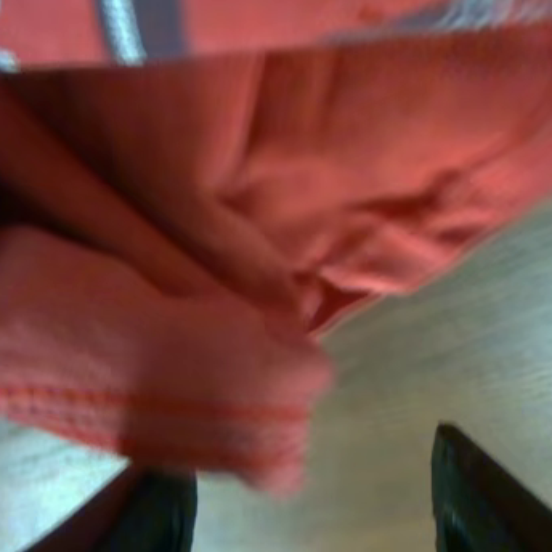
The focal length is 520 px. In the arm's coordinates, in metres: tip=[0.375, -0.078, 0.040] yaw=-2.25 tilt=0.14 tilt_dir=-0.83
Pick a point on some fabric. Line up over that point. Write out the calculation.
Fabric: pixel (97, 233)
Where the gripper would land: (310, 337)
Error right in the picture ~ -0.036 m
Error up in the picture ~ 0.039 m
Picture right, in the arm's axes = (cos(yaw), sin(yaw)) = (cos(-2.25), sin(-2.25)) = (-0.628, -0.778)
Picture up, in the arm's axes = (-sin(yaw), cos(yaw)) = (0.778, -0.628)
Move = error right * picture right + error up * picture up = -0.036 * (-0.628, -0.778) + 0.039 * (0.778, -0.628) = (0.053, 0.004) m
New position = tip + move = (0.375, -0.078) + (0.053, 0.004) = (0.428, -0.074) m
Distance to move = sqrt(0.053**2 + 0.004**2) = 0.053 m
Lined up to begin with (within 0.02 m)? 0.053 >= 0.02, so no
